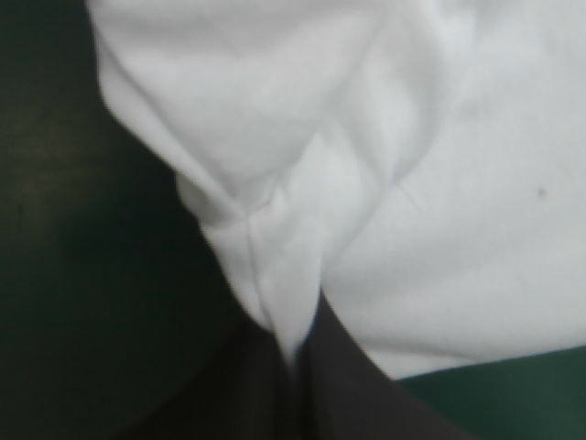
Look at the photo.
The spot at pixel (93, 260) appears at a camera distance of 11 cm.
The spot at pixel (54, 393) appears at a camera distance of 12 cm.
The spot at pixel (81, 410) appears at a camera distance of 12 cm.
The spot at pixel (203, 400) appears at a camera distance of 7 cm.
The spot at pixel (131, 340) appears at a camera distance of 12 cm.
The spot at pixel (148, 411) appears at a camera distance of 12 cm.
